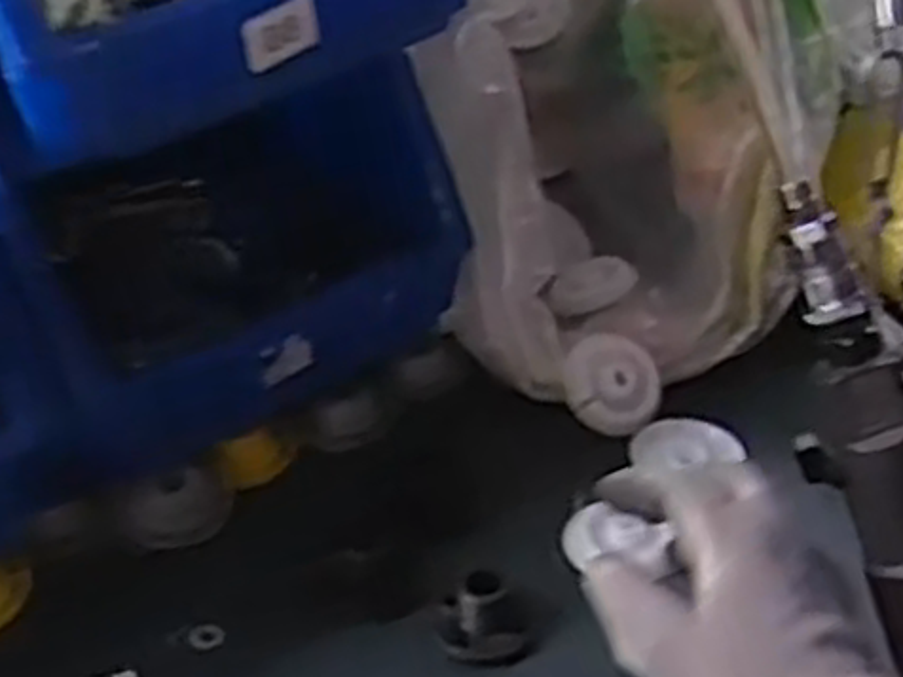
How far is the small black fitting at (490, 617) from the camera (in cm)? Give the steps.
Opposite edges: (484, 569), (484, 665)
Actual size ≈ 3.7 cm
Size in pixels = 665 - 569 = 96 px
Focal length ≈ 1350 px
Distance = focal length * actual size / size in pixels = 1350 * 3.7 / 96 = 52.0 cm
